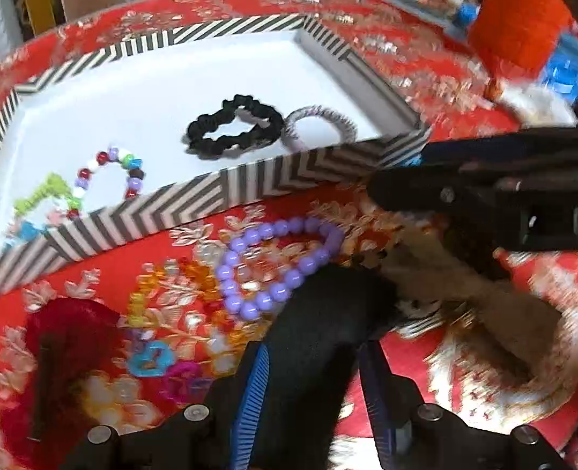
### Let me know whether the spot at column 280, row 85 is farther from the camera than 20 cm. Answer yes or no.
Yes.

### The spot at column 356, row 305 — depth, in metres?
Around 0.147 m.

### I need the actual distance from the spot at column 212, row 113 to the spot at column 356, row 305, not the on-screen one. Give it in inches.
Around 7.5 in.

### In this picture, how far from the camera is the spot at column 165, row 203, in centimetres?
Around 16.8 cm.

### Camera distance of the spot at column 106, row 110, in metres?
Around 0.252 m.

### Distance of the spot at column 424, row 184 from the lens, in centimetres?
Around 11.1 cm.

